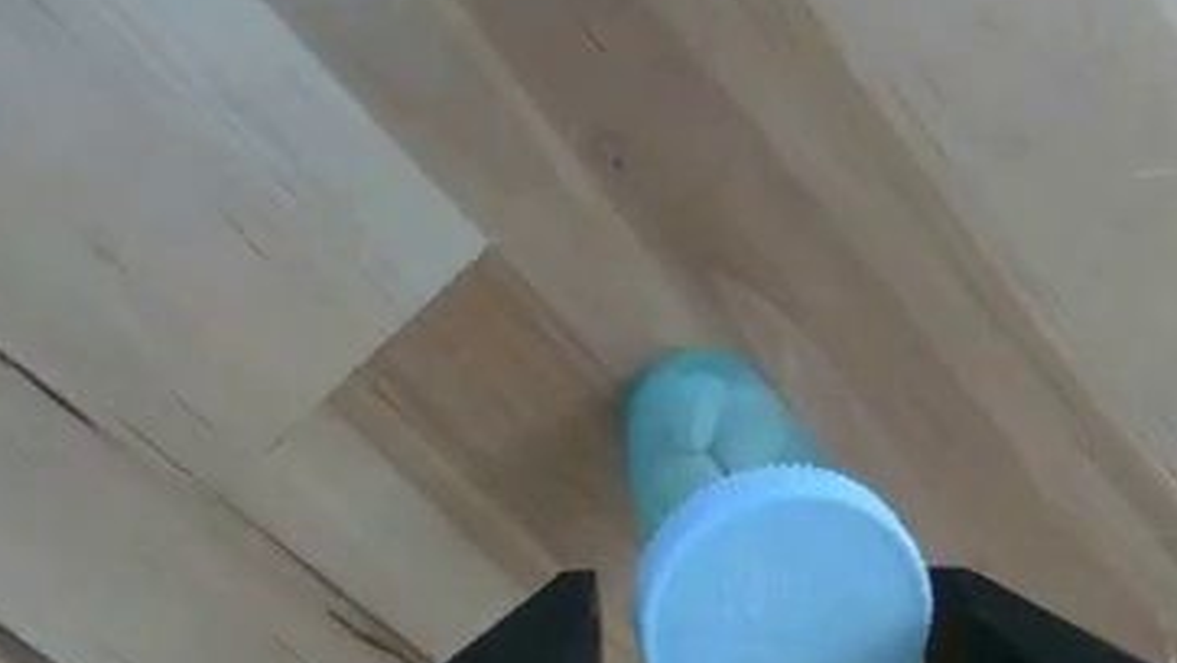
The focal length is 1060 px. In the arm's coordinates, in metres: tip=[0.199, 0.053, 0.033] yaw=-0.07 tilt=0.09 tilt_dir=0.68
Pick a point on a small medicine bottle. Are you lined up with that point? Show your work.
Small medicine bottle: pixel (739, 576)
Where the gripper would land: (781, 609)
Error right in the picture ≈ -0.007 m
Error up in the picture ≈ 0.013 m
Picture right, in the arm's axes = (cos(yaw), sin(yaw)) = (cos(-0.07), sin(-0.07)) = (0.998, -0.070)
Picture up, in the arm's axes = (-sin(yaw), cos(yaw)) = (0.070, 0.998)
Move = error right × picture right + error up × picture up = -0.007 × (0.998, -0.070) + 0.013 × (0.070, 0.998) = (-0.006, 0.013) m
New position = tip + move = (0.199, 0.053) + (-0.006, 0.013) = (0.193, 0.066) m
Distance to move = √((-0.006)² + 0.013²) = 0.014 m
Lined up (within 0.02 m)? 0.014 < 0.02, so yes
